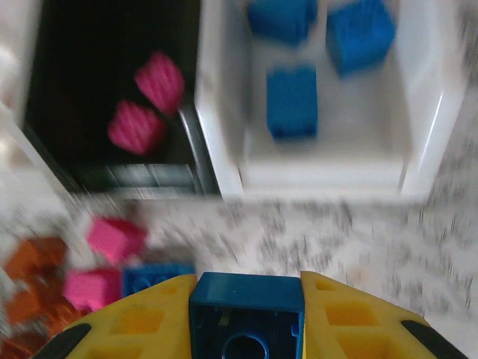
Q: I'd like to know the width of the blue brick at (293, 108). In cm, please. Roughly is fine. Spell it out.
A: three centimetres
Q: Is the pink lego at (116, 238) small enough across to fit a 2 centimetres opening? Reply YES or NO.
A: NO
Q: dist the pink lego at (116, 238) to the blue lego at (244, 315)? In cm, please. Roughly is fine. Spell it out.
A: fifteen centimetres
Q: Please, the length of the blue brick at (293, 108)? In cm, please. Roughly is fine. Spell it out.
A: four centimetres
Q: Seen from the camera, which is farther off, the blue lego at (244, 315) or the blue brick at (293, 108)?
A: the blue brick
